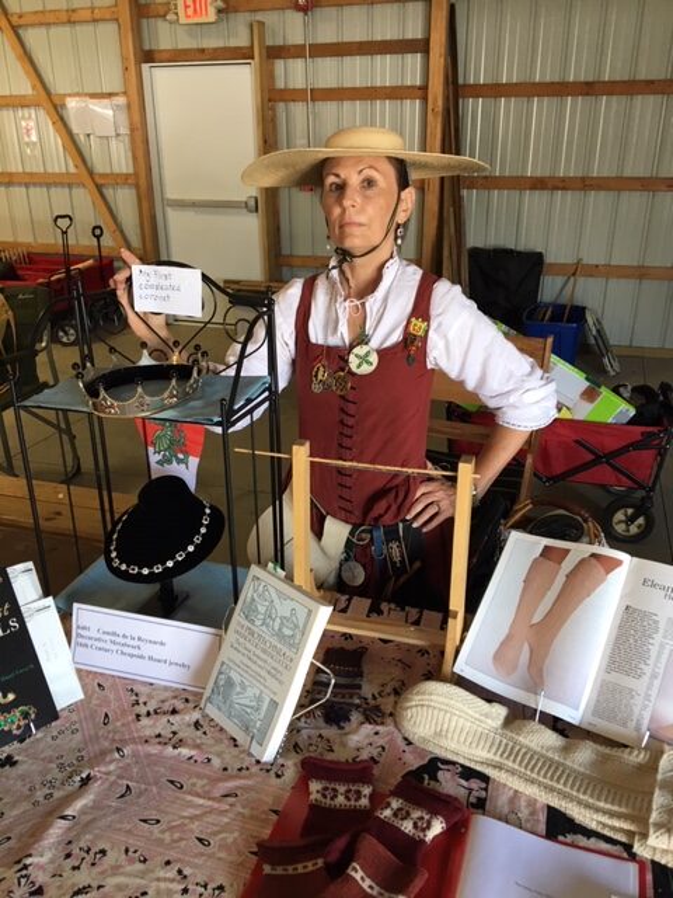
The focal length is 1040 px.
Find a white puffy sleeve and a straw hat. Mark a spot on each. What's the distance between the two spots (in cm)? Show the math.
White puffy sleeve: pixel (487, 362), depth ≈ 186.6 cm
Straw hat: pixel (354, 145), depth ≈ 173.2 cm
Offset across the image ≈ 42.7 cm
Depth offset = 186.6 - 173.2 = 13.4 cm
Distance = sqrt(offset across the image^2 + depth offset^2) = sqrt(42.7^2 + 13.4^2) = 44.8 cm
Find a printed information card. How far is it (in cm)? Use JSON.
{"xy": [143, 647], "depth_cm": 155.7}
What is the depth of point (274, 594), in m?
1.443
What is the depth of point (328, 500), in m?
1.898
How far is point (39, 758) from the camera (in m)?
1.431
